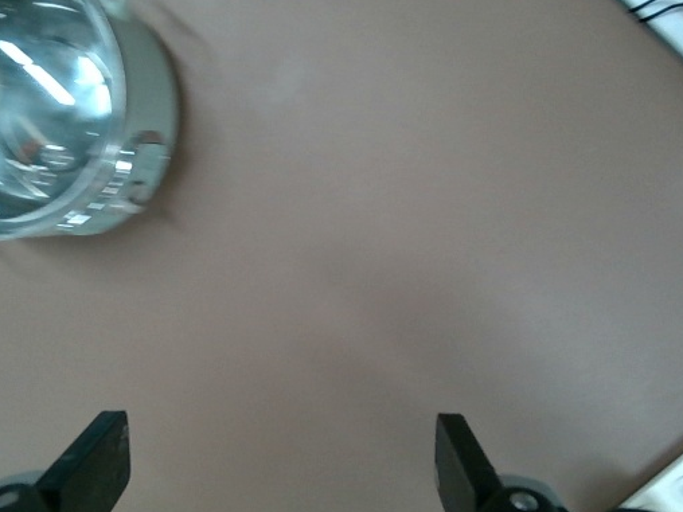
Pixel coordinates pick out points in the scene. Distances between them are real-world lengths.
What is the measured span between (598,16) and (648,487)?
1.599 ft

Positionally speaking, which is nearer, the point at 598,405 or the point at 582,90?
the point at 582,90

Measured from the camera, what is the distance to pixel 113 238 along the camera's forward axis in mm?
551

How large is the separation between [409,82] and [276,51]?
0.454 ft

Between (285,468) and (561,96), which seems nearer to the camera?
(561,96)

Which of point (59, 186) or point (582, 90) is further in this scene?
point (582, 90)

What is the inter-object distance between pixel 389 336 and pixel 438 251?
104 millimetres

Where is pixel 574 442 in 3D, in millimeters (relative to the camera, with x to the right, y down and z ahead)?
(248, 199, 570)

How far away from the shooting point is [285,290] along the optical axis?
55.5 centimetres

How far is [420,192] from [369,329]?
0.504ft

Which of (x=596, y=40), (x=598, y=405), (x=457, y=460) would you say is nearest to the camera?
(x=457, y=460)

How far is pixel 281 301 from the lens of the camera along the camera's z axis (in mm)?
556

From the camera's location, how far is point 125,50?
408 millimetres

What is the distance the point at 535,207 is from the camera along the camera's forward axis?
1.766 feet

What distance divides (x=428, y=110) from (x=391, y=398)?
305mm

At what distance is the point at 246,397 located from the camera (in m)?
0.571

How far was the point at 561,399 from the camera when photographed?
1.851 ft

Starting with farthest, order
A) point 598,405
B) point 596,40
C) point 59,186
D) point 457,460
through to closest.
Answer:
1. point 598,405
2. point 596,40
3. point 59,186
4. point 457,460

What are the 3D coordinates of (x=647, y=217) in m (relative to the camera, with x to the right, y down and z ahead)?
(0.308, -0.039, 0.537)

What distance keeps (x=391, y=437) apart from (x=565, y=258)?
263 millimetres

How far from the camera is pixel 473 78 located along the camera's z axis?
1.713ft

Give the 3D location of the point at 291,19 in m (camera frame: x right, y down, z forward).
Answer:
(-0.051, -0.239, 0.517)

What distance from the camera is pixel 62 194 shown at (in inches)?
16.44
